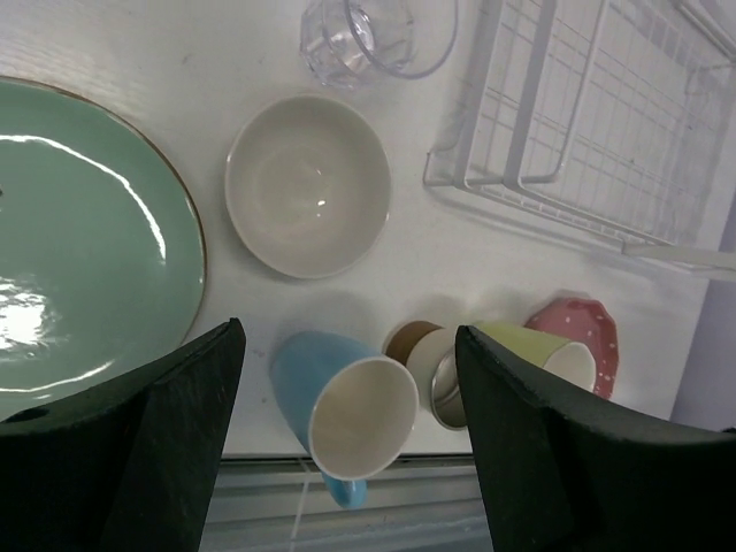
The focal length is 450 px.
Does a forward move of 1 inch take the gripper's fingertips past the light-blue mug? Write 1 for yes and 0 for no. 0
Looking at this image, would you say the bowl seen at (307,175) sits within 5.3 inches of the gripper's fingertips in a direct line? Write 1 for yes and 0 for no. 0
Is the light-blue mug down or up from the bowl seen at (307,175), going by the image? Down.
